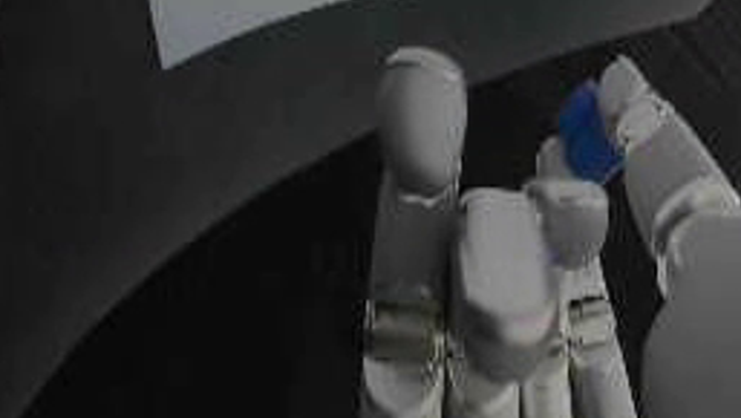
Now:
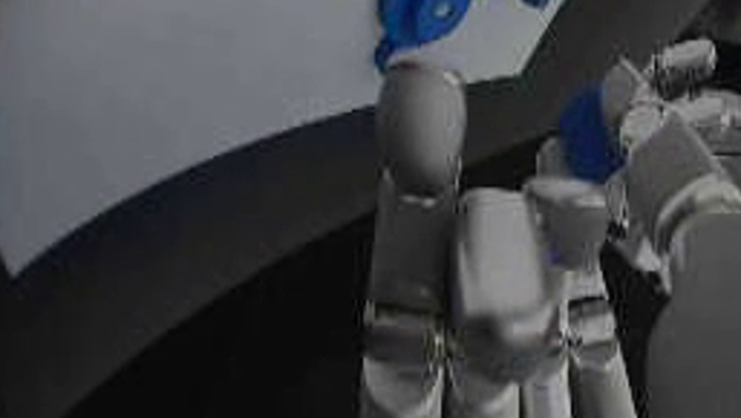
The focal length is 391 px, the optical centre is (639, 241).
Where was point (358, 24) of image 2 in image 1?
out of view
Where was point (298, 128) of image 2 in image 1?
out of view
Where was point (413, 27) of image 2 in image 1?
out of view
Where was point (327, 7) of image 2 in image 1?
out of view
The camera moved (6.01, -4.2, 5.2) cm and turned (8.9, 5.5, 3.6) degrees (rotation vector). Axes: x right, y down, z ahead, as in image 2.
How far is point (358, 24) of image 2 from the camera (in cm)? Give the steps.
Same point in image 1: out of view, so can't triangulate
Depth ≈ 16.0 cm
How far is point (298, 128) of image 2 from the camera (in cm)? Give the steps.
Same point in image 1: out of view, so can't triangulate
Depth ≈ 17.3 cm
